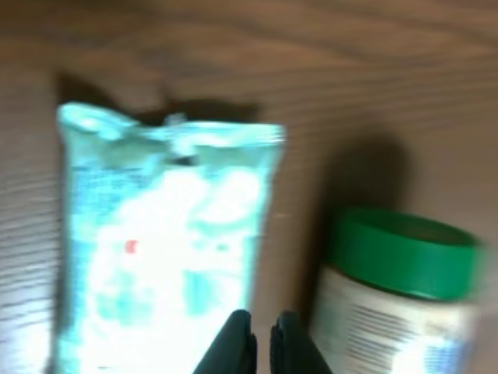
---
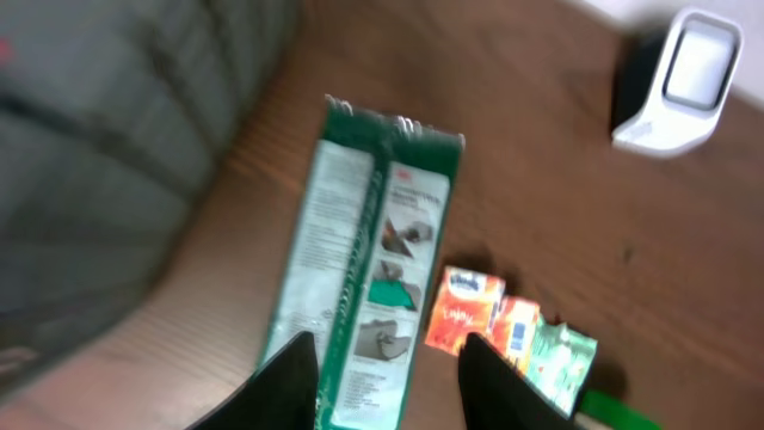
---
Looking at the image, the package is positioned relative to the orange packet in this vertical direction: up.
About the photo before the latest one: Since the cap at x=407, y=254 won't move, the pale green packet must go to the right in the image to meet it.
